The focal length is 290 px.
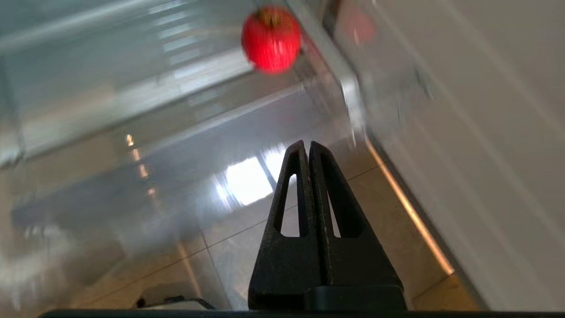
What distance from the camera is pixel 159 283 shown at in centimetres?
106.3

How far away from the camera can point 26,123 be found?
0.370m

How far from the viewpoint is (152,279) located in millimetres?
1066

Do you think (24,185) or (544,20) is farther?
(24,185)

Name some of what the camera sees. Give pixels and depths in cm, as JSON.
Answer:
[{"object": "floor tiles", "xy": [238, 256], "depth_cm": 110.7}, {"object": "fruit", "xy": [271, 39], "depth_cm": 34.6}]

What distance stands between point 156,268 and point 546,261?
1144mm

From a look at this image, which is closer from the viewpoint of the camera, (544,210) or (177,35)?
(544,210)

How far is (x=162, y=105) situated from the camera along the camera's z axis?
438 millimetres

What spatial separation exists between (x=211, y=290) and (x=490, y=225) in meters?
1.013

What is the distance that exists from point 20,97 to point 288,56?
0.342 m

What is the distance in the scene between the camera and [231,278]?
1081 millimetres

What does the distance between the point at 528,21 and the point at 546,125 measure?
68 millimetres

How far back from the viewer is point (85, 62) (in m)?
0.372

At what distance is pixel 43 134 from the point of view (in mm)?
387

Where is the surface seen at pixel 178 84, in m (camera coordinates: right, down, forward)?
(-0.156, -0.115, 0.425)

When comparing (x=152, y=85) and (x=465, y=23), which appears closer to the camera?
(x=465, y=23)

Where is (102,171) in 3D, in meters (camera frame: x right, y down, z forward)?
(-0.262, 0.015, 0.409)

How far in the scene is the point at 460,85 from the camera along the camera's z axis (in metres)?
0.229
